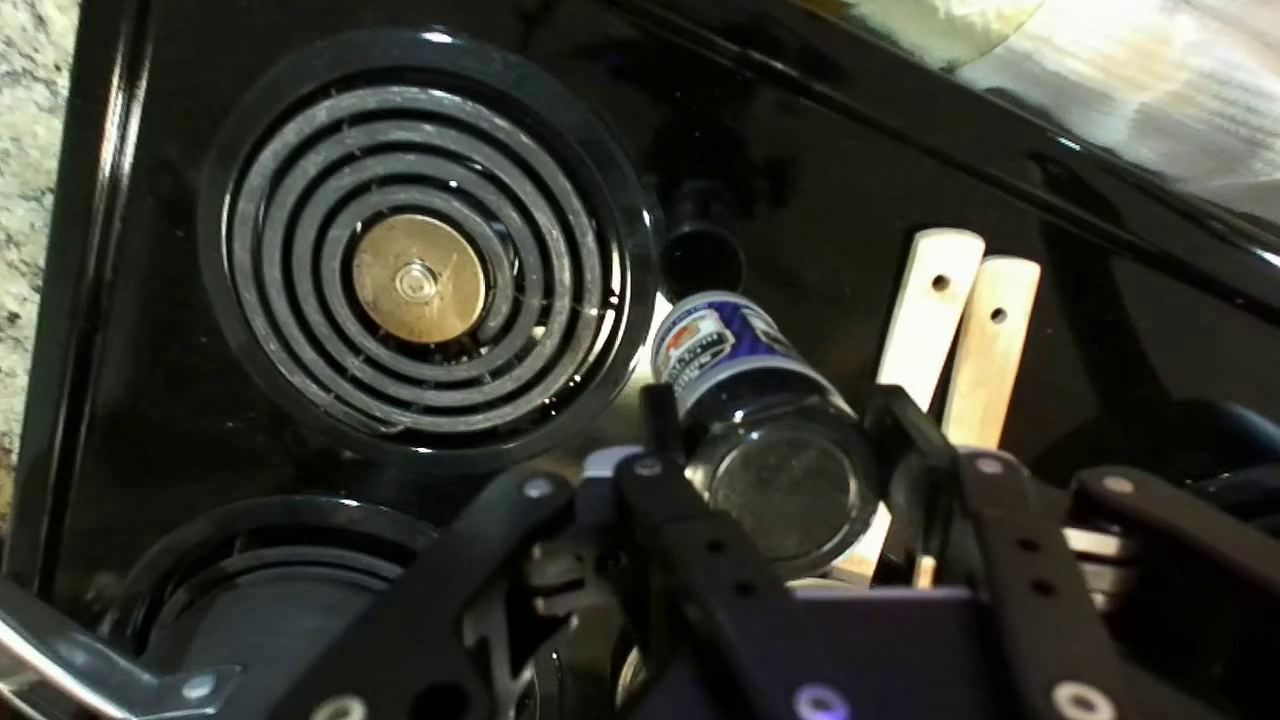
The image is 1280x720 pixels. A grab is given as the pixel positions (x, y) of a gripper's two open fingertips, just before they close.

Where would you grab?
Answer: [[862, 323], [1051, 346]]

